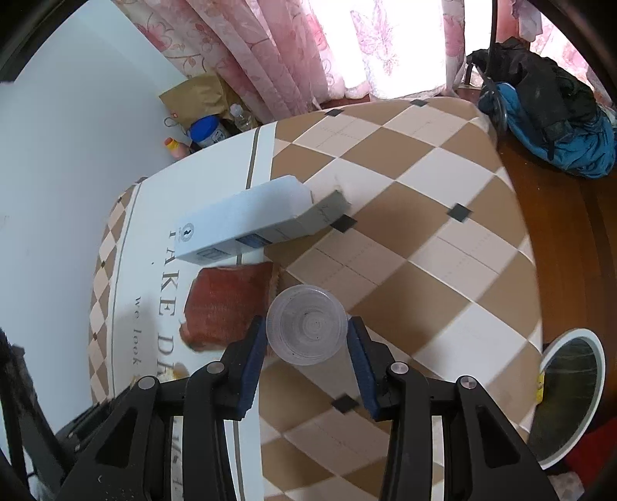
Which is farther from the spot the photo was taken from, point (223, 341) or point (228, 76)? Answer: point (228, 76)
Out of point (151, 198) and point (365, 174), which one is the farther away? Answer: point (151, 198)
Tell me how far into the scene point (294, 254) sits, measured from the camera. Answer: about 163 millimeters
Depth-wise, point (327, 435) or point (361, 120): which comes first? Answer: point (327, 435)
